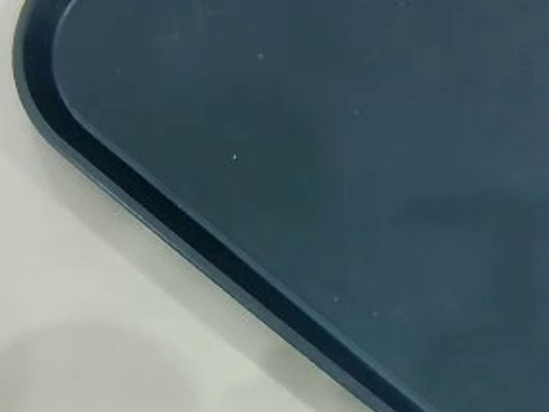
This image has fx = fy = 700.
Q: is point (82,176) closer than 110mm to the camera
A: No
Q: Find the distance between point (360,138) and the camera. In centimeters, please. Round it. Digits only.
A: 28
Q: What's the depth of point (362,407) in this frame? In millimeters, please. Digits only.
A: 261
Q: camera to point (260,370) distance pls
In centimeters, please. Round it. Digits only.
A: 26
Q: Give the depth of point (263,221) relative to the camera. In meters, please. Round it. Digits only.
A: 0.27
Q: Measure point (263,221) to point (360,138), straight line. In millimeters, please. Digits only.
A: 52
